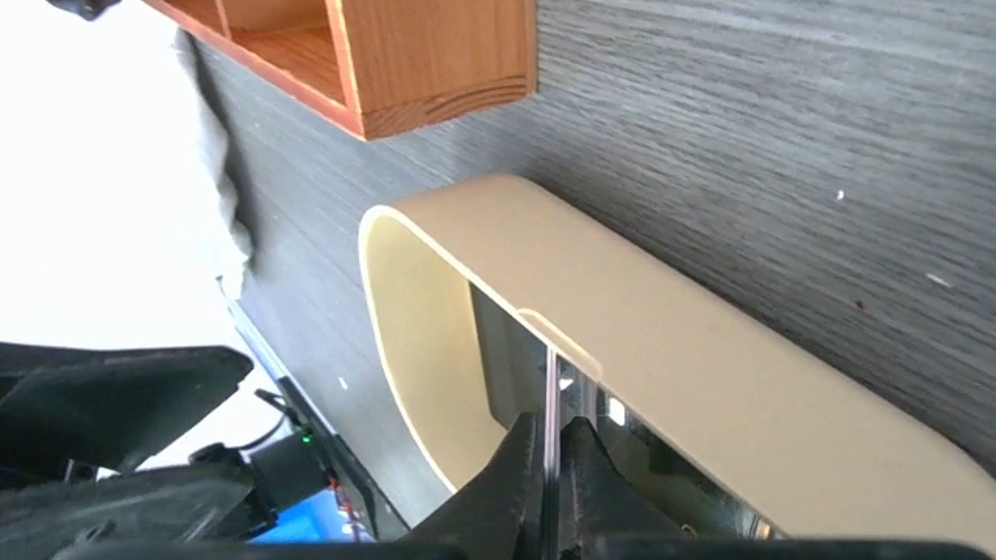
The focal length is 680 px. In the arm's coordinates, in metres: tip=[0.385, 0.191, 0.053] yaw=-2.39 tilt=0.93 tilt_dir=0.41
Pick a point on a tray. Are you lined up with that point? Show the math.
Tray: pixel (723, 353)
Spot straight below the gripper: (680, 358)
Offset right in the picture ≈ 0.027 m
Offset up in the picture ≈ 0.026 m
Picture right, in the arm's axes = (cos(yaw), sin(yaw)) = (cos(-2.39), sin(-2.39)) = (-0.731, -0.683)
Picture up, in the arm's axes = (-sin(yaw), cos(yaw)) = (0.683, -0.731)
Move = offset right × picture right + offset up × picture up = 0.027 × (-0.731, -0.683) + 0.026 × (0.683, -0.731) = (-0.002, -0.037) m
New position = tip + move = (0.385, 0.191) + (-0.002, -0.037) = (0.383, 0.154) m
Length of the move = √((-0.002)² + (-0.037)²) = 0.037 m
Lined up (within 0.02 m)? 0.037 ≥ 0.02, so no
